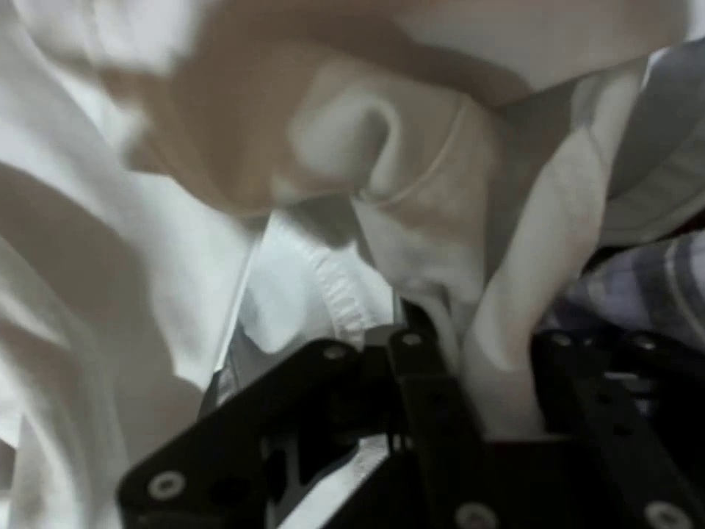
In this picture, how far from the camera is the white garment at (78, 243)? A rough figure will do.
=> About 14cm.
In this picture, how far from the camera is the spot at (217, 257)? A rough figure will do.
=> About 15cm.
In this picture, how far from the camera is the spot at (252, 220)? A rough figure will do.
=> About 14cm.
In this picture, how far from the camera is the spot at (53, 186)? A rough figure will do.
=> About 13cm.
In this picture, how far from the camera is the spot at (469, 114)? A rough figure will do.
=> About 13cm.
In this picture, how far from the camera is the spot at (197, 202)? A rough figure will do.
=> About 14cm.
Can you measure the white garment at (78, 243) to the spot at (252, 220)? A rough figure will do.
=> About 4cm.
